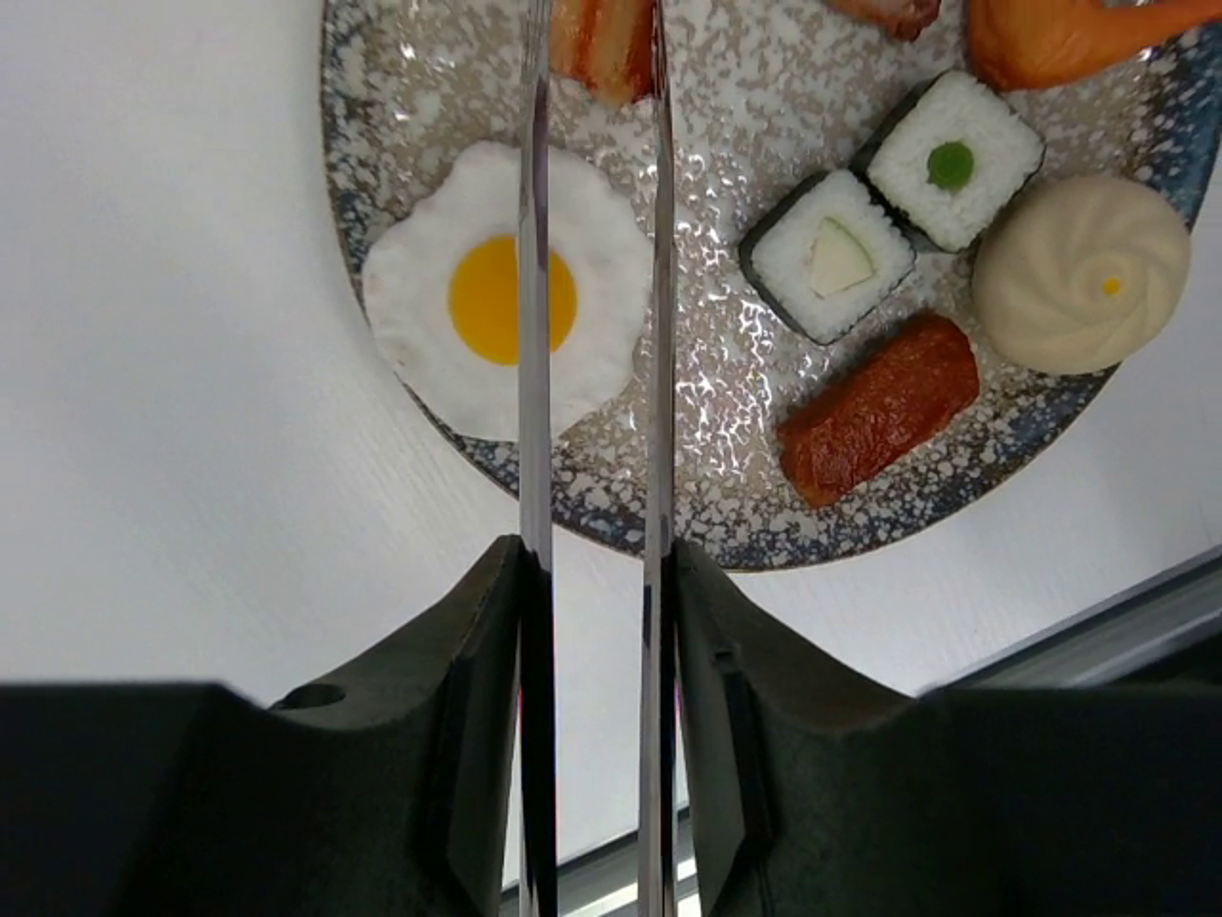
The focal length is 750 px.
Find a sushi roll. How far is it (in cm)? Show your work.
Position in the image: (825, 256)
Edge pixels: (770, 304), (881, 208)
Span in the image = sqrt((881 - 770)**2 + (304 - 208)**2) = 147 px
Actual span ~ 4.2 cm
Distance = focal length * actual span / span in the image = 750 * 4.2 / 147 = 21.4 cm
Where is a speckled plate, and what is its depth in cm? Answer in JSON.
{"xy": [783, 85], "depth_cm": 22.8}
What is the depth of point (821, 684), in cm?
7.9
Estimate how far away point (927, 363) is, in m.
0.24
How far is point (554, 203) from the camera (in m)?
0.23
